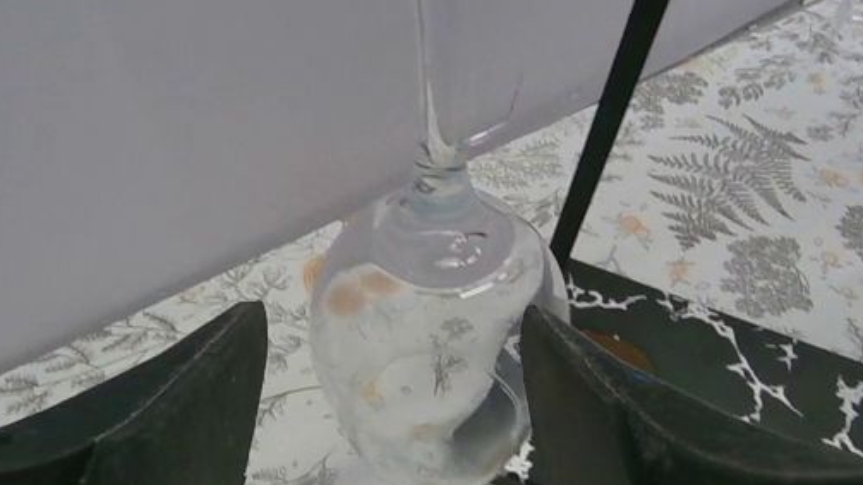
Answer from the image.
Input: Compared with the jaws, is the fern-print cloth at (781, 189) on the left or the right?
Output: right
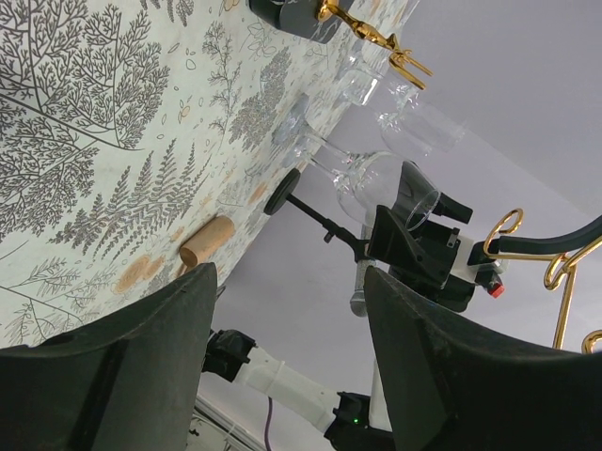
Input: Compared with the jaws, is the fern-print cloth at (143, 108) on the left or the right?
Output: left
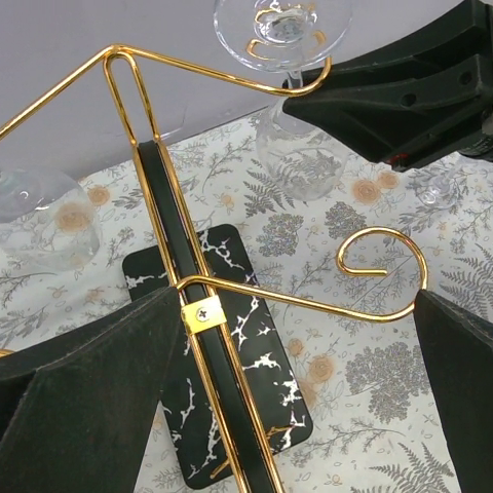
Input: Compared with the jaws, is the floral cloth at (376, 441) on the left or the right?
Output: right
